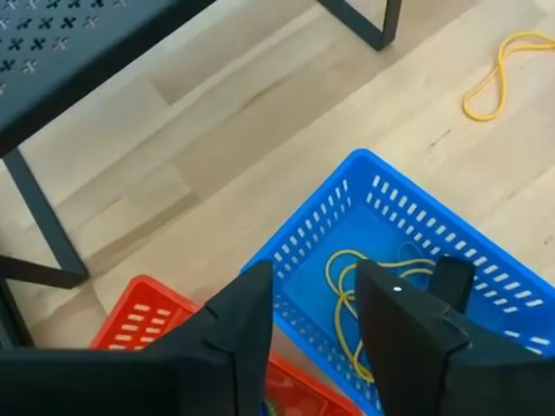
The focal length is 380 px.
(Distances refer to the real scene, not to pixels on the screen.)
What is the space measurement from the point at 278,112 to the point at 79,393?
29.4 cm

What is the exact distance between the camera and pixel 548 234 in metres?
0.255

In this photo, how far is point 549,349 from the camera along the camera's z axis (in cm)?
18.9

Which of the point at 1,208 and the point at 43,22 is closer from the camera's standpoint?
the point at 43,22

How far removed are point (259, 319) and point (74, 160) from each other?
31.1 centimetres

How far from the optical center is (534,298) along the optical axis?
0.202 m

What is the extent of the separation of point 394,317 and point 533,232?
0.236 m

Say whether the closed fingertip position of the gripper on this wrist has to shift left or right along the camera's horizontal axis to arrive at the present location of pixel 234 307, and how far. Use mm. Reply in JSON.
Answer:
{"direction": "left", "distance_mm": 19}

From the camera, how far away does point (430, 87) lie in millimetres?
300

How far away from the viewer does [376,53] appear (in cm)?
31.6

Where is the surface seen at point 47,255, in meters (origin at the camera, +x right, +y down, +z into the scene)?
(-0.186, 0.039, 0.302)

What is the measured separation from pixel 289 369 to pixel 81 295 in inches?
7.18

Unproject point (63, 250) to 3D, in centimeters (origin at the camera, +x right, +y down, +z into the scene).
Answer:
(-17.3, 3.4, 30.1)

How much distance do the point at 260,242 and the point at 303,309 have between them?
59mm

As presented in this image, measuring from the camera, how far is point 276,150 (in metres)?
0.302

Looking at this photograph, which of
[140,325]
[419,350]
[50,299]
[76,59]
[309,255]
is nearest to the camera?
[419,350]

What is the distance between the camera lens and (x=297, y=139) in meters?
0.302

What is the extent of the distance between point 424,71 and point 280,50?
12.4 centimetres

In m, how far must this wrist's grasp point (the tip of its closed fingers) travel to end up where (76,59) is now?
0.133

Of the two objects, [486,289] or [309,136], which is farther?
[309,136]

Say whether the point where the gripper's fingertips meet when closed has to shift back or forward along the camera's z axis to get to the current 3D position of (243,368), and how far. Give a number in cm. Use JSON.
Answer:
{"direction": "back", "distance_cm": 4.7}

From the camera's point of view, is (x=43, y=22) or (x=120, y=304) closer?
(x=43, y=22)

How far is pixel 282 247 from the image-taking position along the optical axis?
0.768 feet

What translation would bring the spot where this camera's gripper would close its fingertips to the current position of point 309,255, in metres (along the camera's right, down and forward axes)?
(0.012, 0.014, 0.159)

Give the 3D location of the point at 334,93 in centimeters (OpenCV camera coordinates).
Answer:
(4.7, -9.5, 31.0)

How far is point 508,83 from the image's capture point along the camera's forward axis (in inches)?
11.48

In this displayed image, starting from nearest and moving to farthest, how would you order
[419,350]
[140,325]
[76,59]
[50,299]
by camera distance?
[419,350] → [76,59] → [140,325] → [50,299]
